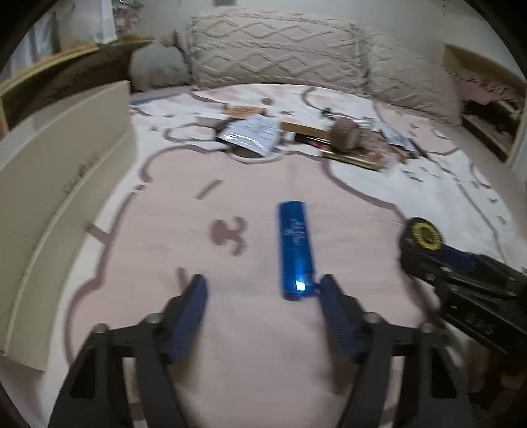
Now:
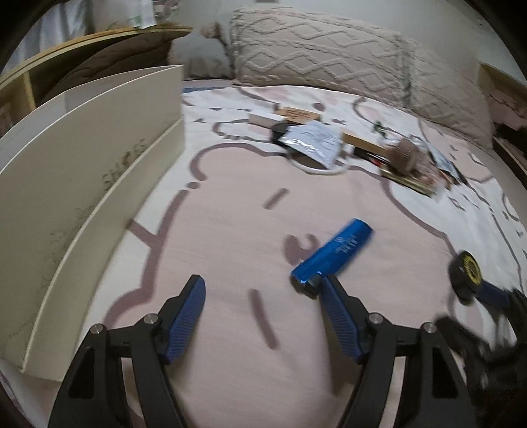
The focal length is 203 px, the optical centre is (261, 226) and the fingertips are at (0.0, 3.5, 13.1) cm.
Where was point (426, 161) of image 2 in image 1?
[373, 138]
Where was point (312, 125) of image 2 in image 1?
[253, 119]
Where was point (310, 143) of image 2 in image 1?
[247, 136]
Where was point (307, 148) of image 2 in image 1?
[244, 140]
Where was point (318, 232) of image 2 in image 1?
[247, 215]
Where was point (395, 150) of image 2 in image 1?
[333, 130]
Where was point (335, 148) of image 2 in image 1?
[274, 137]
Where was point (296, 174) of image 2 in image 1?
[232, 165]
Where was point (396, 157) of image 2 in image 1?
[335, 137]
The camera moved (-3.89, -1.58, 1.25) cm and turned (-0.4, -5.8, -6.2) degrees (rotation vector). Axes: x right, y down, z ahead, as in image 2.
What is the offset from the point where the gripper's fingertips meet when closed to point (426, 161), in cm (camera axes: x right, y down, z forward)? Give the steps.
Match in image 1: (373, 138)
Lens distortion: too large to triangulate
Estimated depth ≈ 19.8 cm
Right of the camera ≈ 22.6 cm
Down from the camera ≈ -8.9 cm
From the fingertips = (right, down, depth) − fingertips = (22.6, -8.9, 19.8) − (0.0, 3.5, 13.1) = (22.6, -12.4, 6.7) cm
Between the fingers? no
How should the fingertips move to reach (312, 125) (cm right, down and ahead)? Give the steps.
Match in image 1: (253, 119)
Lens distortion: too large to triangulate
Estimated depth ≈ 24.8 cm
Right of the camera ≈ 7.1 cm
Down from the camera ≈ -13.8 cm
From the fingertips = (right, down, depth) − fingertips = (7.1, -13.8, 24.8) − (0.0, 3.5, 13.1) = (7.1, -17.3, 11.7) cm
Between the fingers? no
